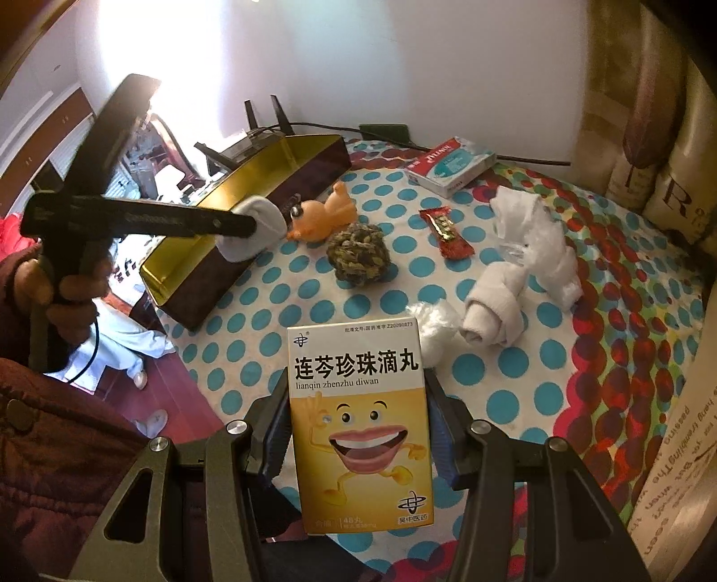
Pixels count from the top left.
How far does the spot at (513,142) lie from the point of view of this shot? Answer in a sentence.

Relative to the camera, the spot at (513,142) sits at a depth of 278 mm.

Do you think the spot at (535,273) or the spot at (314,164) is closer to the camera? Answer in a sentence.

Of the spot at (535,273) and the spot at (314,164), nearest the camera position is the spot at (535,273).

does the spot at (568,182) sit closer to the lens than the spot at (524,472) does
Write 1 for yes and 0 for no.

0

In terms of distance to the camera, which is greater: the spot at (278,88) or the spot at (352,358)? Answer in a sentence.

Ranking the spot at (278,88) and the spot at (352,358) by depth, the farther comes out as the spot at (278,88).

